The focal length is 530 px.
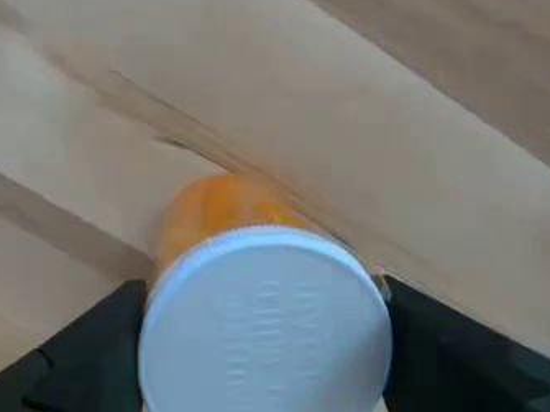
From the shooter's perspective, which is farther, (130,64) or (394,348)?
(130,64)

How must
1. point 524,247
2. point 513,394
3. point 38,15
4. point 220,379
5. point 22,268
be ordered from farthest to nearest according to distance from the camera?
point 524,247 > point 22,268 > point 38,15 > point 220,379 > point 513,394

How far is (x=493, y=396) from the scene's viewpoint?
0.066 m

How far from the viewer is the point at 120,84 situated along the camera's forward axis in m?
0.151

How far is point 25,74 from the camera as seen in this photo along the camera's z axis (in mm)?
145

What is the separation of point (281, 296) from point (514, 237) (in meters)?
0.129

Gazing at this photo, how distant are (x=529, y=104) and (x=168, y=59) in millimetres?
111

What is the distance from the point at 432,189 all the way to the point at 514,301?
2.13 inches

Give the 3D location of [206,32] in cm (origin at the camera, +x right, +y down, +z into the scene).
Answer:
(-2.0, -4.9, 15.0)

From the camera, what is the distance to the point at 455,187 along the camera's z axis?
178mm

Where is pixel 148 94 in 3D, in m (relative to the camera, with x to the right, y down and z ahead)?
(-0.037, -0.033, 0.153)

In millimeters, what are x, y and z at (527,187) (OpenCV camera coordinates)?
(81, -6, 182)

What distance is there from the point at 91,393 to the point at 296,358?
3.4cm

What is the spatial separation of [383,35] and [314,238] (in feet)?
0.311

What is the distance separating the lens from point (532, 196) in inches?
7.21

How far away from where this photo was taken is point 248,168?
165 mm

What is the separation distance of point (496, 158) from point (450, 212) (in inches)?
0.85

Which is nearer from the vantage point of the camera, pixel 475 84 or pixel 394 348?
pixel 394 348

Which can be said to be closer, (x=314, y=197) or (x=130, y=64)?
(x=130, y=64)

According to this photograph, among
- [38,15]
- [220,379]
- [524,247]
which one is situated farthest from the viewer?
[524,247]

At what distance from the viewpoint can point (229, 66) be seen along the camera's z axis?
0.154 metres

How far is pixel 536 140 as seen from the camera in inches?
6.96

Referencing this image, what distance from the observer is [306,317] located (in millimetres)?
86
